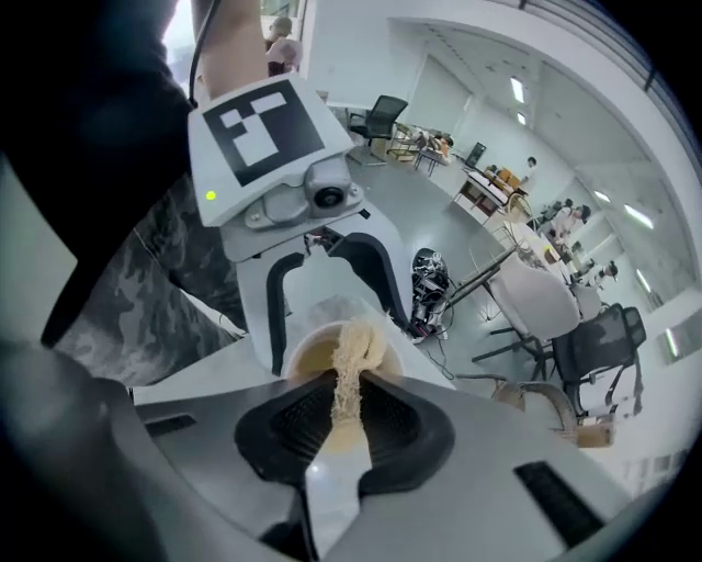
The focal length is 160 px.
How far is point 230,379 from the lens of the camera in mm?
148

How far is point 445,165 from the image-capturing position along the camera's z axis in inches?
120.63

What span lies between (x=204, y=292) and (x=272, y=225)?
0.793ft

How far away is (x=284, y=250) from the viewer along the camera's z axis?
101 millimetres

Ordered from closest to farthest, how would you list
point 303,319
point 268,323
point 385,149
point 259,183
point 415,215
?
point 259,183
point 268,323
point 303,319
point 415,215
point 385,149

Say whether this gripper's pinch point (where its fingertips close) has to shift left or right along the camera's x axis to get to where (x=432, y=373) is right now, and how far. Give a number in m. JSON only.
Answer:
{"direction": "right", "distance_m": 0.116}

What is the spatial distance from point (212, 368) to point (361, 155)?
286.4 cm

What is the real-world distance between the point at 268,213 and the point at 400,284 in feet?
0.347

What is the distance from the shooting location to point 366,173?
189.2cm

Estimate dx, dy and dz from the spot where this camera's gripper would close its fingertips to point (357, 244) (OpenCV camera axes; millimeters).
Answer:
(12, -85, 19)

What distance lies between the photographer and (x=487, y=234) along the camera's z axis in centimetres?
174.8

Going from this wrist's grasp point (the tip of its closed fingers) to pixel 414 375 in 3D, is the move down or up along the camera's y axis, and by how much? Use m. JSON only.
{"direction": "down", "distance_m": 0.060}

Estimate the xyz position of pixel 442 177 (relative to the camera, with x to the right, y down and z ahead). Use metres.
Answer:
(1.734, -2.048, 2.557)

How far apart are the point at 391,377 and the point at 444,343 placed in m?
1.085

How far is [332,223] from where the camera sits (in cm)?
11.2

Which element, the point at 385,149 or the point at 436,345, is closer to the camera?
the point at 436,345

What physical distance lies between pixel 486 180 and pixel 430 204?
0.922m

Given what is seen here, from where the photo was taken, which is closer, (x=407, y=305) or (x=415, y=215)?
(x=407, y=305)

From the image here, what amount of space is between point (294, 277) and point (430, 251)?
3.231 feet

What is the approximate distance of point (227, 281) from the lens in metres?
0.252

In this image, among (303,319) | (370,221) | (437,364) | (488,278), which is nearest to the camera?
(370,221)

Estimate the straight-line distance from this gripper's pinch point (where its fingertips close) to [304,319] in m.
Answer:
0.104

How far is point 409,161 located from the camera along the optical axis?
8.847ft

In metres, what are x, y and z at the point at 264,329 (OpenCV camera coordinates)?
(-0.056, 0.028, 0.099)

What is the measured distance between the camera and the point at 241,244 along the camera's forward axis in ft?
0.299

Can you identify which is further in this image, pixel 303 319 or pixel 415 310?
pixel 415 310

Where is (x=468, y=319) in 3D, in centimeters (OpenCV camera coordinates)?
(88.4, 25.2, 107.3)
